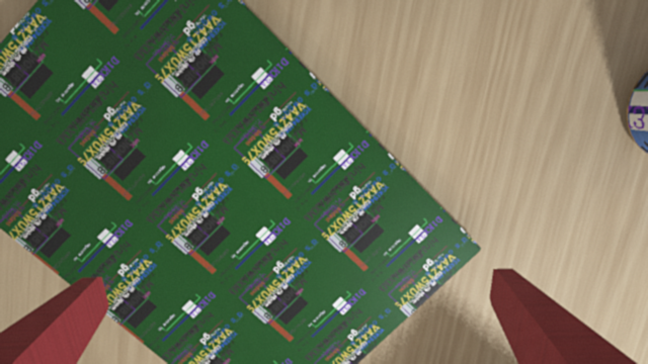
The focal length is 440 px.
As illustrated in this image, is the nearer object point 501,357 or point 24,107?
point 24,107

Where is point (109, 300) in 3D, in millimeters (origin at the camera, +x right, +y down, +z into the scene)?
(-108, 60, 223)

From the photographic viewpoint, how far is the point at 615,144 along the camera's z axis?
0.233 m

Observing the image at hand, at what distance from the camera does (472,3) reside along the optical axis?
21.5cm

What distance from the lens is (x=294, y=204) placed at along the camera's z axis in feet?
0.718

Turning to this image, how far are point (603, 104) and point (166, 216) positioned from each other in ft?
0.751

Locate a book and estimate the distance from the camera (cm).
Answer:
(210, 185), 21.5 cm

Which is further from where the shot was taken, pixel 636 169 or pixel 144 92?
pixel 636 169

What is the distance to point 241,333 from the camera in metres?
0.230

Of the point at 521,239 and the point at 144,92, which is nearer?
the point at 144,92

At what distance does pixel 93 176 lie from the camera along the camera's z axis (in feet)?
0.692

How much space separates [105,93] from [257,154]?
0.074m

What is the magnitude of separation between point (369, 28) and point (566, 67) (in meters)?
0.102

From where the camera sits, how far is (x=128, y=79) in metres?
0.204

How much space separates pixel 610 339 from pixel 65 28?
32.7 cm

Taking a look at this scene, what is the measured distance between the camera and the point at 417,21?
21.6 cm

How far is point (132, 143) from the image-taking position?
0.686 ft

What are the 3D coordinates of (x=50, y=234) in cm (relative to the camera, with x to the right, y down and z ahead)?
(-13.3, 2.5, 21.5)
